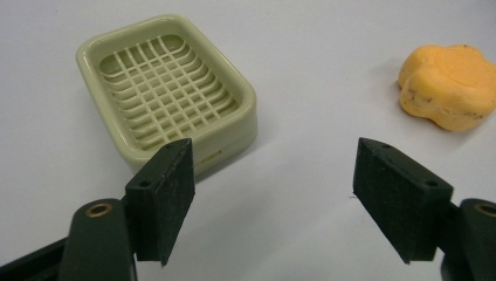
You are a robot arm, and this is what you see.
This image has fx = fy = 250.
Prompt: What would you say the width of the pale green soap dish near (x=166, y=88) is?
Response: Roughly 8.4 cm.

